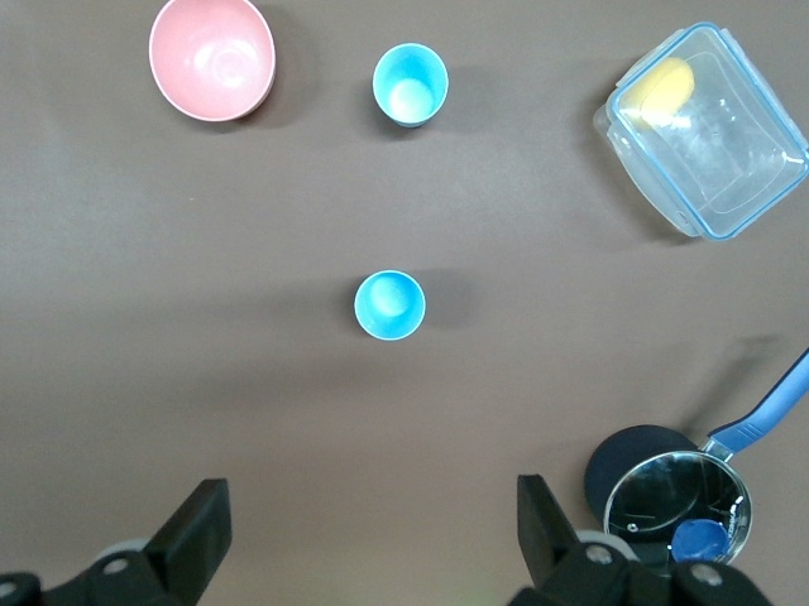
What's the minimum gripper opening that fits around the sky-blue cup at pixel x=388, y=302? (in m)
Roughly 0.082 metres.
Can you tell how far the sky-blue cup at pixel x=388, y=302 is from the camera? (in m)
Roughly 0.603 metres.
